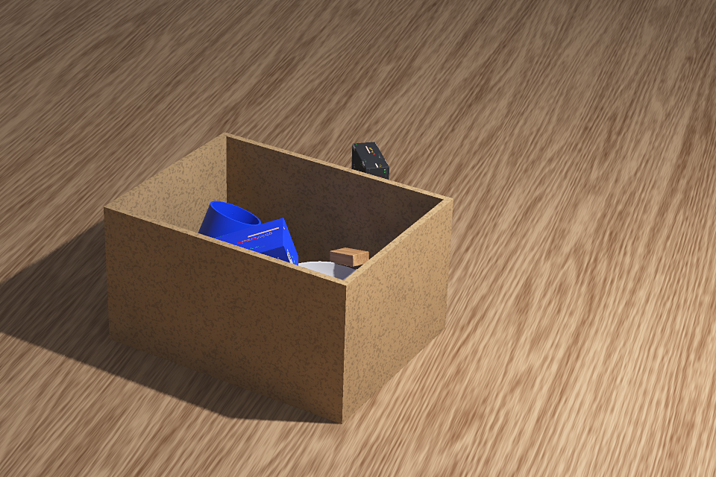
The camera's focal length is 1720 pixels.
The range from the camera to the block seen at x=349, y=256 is 2.5 m.
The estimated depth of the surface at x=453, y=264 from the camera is 2.8 m.
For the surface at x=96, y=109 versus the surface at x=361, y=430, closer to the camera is the surface at x=361, y=430.
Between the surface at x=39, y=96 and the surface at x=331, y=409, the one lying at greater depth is the surface at x=39, y=96.
